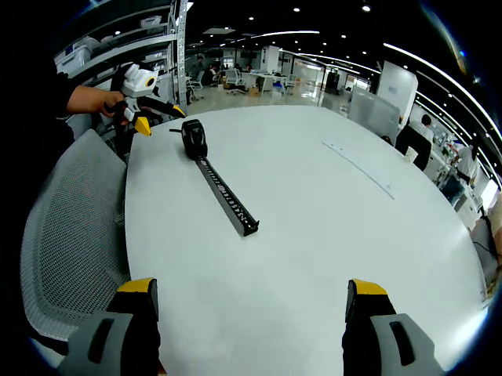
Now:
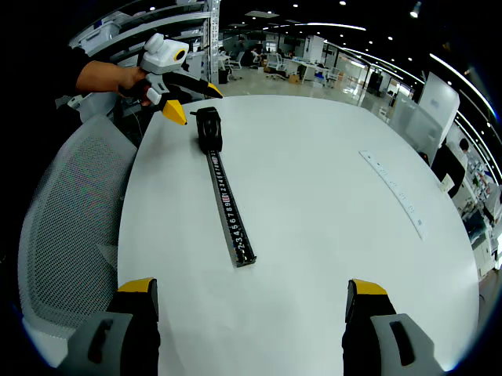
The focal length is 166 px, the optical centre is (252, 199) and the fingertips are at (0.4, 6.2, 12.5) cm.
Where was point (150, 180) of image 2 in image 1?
[147, 186]
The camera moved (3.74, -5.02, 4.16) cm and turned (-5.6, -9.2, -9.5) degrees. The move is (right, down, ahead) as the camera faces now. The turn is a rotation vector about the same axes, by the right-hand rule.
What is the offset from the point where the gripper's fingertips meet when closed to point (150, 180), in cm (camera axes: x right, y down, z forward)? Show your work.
Same point in image 1: (147, 186)
Lens distortion: large, but it mostly cancels out here
Corrected for the turn = (147, 186) rotated by (5.6, 9.2, 9.5) degrees = (184, 157)
Parallax in x = 184 − 150 = 34 px
Pixels from centre = 184 − 252 = -68 px
Depth = (focal length × move right − pixels from centre × move ahead) / parallax = (166 × 3.74 − (-68) × 4.16) / 34 = (620.84 − (-282.88)) / 34 = 903.72 / 34 = 26.6 cm
Right of the camera ≈ -18.8 cm
Down from the camera ≈ -3.4 cm
From the fingertips = (right, down, depth) − fingertips = (-18.8, -3.4, 26.6) − (0.4, 6.2, 12.5) = (-19.2, -9.6, 14.1) cm
Between the fingers? no
